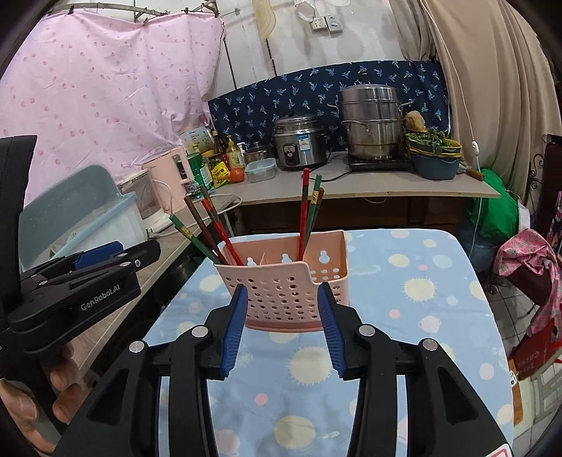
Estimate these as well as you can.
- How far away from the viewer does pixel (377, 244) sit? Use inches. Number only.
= 18.9
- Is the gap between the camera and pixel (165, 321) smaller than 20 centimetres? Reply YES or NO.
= NO
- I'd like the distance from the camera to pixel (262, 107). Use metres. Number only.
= 1.135
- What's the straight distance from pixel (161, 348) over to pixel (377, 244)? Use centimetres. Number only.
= 49.6
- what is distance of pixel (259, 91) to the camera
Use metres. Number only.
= 1.073
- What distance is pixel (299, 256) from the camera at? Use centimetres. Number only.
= 30.1
